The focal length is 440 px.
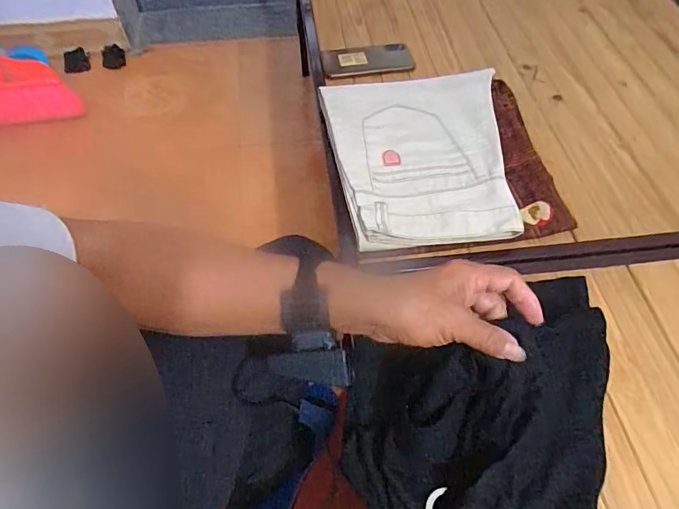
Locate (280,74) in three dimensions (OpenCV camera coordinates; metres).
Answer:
(-0.163, -0.497, 1.220)

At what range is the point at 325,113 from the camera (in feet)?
2.253

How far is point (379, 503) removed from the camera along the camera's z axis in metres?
0.413

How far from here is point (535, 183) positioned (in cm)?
63.1

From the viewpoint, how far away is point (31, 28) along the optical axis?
120.2 cm

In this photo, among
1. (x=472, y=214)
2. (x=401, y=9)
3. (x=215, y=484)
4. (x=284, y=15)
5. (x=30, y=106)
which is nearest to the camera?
(x=215, y=484)

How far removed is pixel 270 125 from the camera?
121.9 centimetres

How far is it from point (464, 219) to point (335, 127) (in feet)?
0.782

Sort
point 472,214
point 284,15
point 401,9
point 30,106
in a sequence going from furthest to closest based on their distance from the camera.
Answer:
point 284,15 → point 30,106 → point 401,9 → point 472,214

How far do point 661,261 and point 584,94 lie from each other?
1.060ft

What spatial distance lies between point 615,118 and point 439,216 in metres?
0.373

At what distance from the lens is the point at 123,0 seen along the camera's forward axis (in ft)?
4.491

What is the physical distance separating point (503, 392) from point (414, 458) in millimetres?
103

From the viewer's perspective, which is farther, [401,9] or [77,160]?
[77,160]

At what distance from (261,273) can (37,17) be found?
133.2 centimetres

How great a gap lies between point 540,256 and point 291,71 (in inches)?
35.67

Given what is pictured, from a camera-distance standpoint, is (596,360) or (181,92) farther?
(181,92)

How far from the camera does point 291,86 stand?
3.948 feet

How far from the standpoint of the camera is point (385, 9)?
952 mm

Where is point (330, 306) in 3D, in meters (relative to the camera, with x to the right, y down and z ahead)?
(-0.007, 0.040, 0.344)

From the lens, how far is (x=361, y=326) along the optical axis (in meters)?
0.354

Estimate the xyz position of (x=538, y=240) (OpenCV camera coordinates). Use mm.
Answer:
(270, -19, 599)

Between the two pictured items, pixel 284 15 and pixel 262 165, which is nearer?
pixel 262 165
